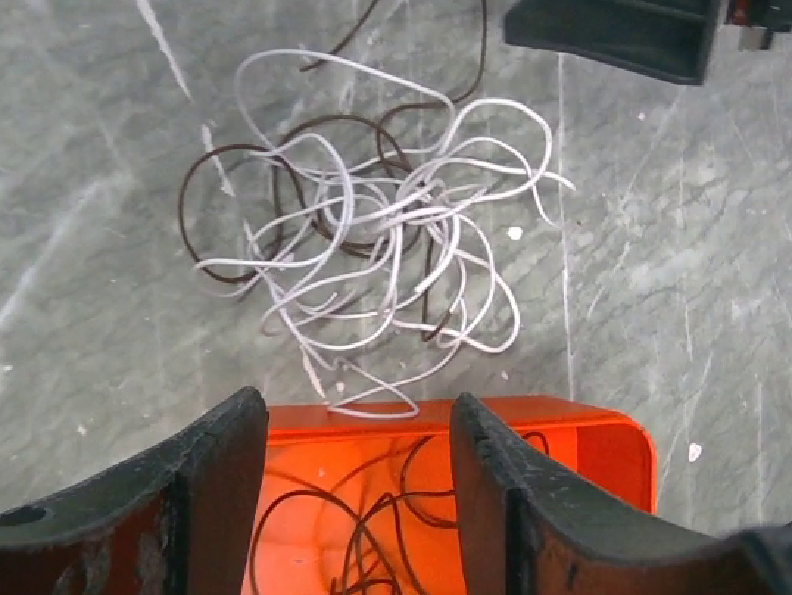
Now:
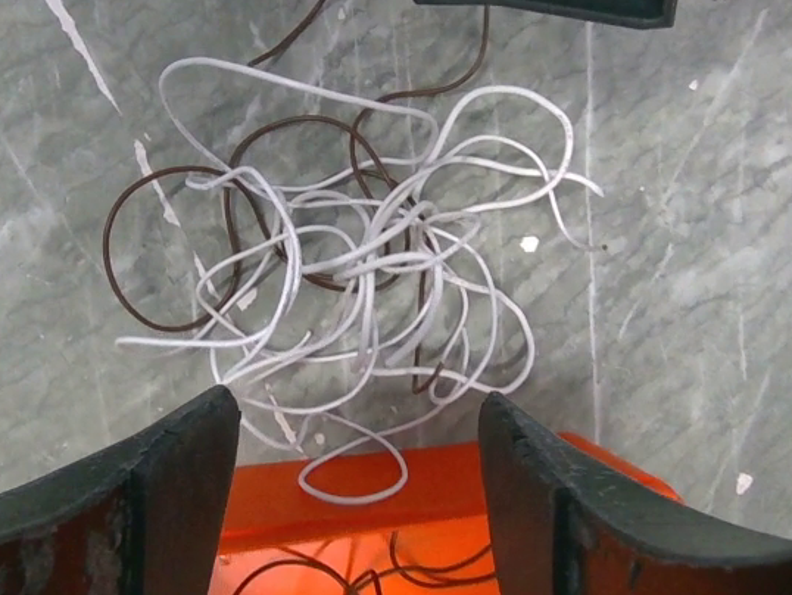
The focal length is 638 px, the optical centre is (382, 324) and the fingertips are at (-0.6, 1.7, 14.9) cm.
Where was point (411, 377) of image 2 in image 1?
[420, 332]
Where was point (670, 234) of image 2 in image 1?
[627, 234]
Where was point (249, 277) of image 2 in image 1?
[288, 243]
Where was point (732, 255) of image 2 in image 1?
[676, 254]
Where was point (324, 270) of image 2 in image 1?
[351, 236]
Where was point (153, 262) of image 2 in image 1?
[210, 225]
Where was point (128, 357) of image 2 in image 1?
[184, 303]
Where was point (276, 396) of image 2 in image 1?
[308, 338]
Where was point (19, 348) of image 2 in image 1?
[93, 289]
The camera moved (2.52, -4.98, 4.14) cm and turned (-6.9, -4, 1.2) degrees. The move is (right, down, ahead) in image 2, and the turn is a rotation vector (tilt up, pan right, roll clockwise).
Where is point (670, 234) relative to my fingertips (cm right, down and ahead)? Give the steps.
Match in image 1: (627, 234)
Lens distortion: small
Corrected for the turn = (627, 234) rotated by (6.9, 4, -1.2) degrees = (684, 144)
Shift in y = 144 − 234 = -90 px
Pixels from centre = 144 − 324 = -180 px
Depth = (focal length × move down − pixels from centre × move ahead) ÷ shift = (638 × (-4.98) − (-180) × 4.14) ÷ (-90) = (-3177.24 − (-745.2)) ÷ (-90) = -2432.04 ÷ (-90) = 27.0 cm
Right of the camera = (x − centre x) × depth ÷ focal length = (670 − 382) × 27.0 ÷ 638 = 12.2 cm
Down from the camera = (y − centre y) × depth ÷ focal length = (234 − 324) × 27.0 ÷ 638 = -3.8 cm
Offset = (right, down, depth) − fingertips = (12.2, -3.8, 27.0) − (-0.6, 1.7, 14.9) = (12.8, -5.5, 12.1) cm
Between the fingers? no
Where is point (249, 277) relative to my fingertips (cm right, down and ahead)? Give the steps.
Match in image 1: (288, 243)
Lens distortion: small
Corrected for the turn = (288, 243) rotated by (6.9, 4, -1.2) degrees = (329, 166)
Shift in y = 166 − 277 = -111 px
Pixels from centre = 166 − 324 = -158 px
Depth = (focal length × move down − pixels from centre × move ahead) ÷ shift = (638 × (-4.98) − (-158) × 4.14) ÷ (-111) = (-3177.24 − (-654.12)) ÷ (-111) = -2523.12 ÷ (-111) = 22.7 cm
Right of the camera = (x − centre x) × depth ÷ focal length = (249 − 382) × 22.7 ÷ 638 = -4.7 cm
Down from the camera = (y − centre y) × depth ÷ focal length = (277 − 324) × 22.7 ÷ 638 = -1.7 cm
Offset = (right, down, depth) − fingertips = (-4.7, -1.7, 22.7) − (-0.6, 1.7, 14.9) = (-4.1, -3.4, 7.8) cm
Between the fingers? no
